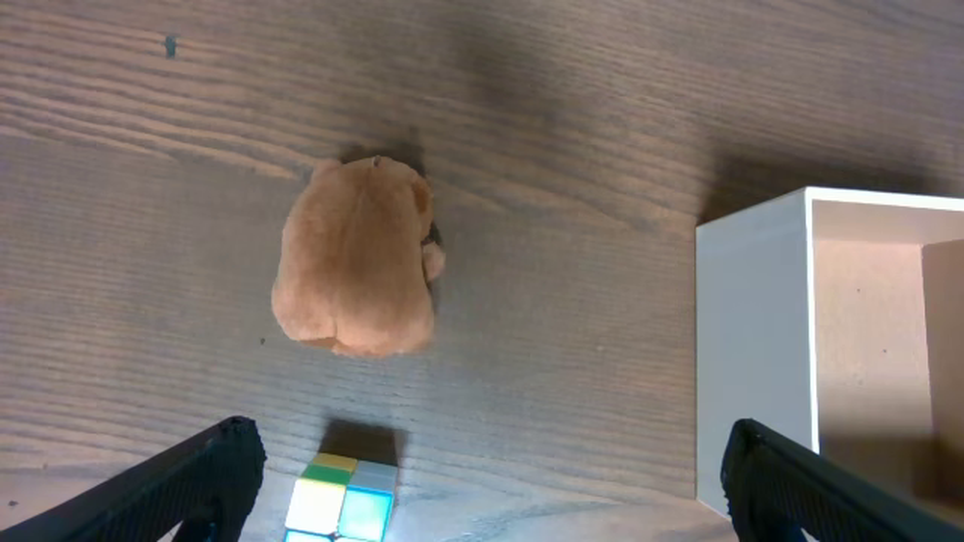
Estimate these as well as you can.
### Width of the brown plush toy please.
9.2 cm

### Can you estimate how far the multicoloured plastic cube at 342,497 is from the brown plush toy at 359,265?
12.3 cm

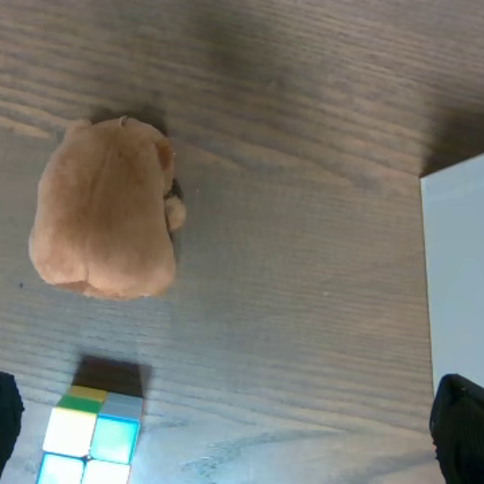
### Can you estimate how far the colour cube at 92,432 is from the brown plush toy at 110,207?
13.2 cm

